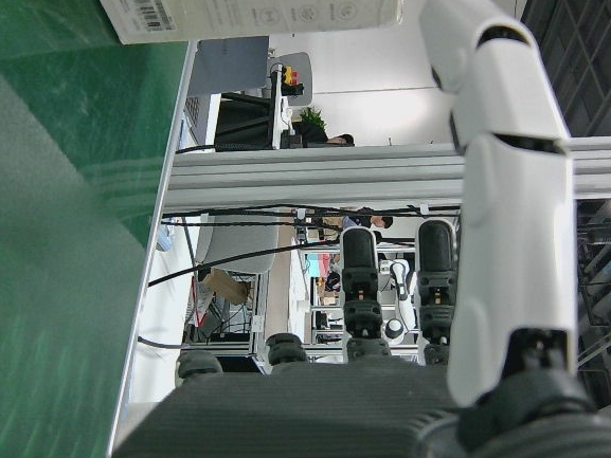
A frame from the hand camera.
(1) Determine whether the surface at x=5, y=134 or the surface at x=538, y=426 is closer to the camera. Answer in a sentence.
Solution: The nearer to the camera, of the surface at x=5, y=134 and the surface at x=538, y=426, is the surface at x=538, y=426.
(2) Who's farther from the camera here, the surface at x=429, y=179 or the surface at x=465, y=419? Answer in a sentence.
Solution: In terms of distance to the camera, between the surface at x=429, y=179 and the surface at x=465, y=419 the larger belongs to the surface at x=429, y=179.
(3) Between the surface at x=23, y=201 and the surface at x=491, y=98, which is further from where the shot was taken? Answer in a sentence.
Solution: Measured from the camera, the farther of the surface at x=491, y=98 and the surface at x=23, y=201 is the surface at x=23, y=201.
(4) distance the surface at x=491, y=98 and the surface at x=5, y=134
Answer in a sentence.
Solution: distance from the surface at x=491, y=98 to the surface at x=5, y=134 is roughly 173 millimetres
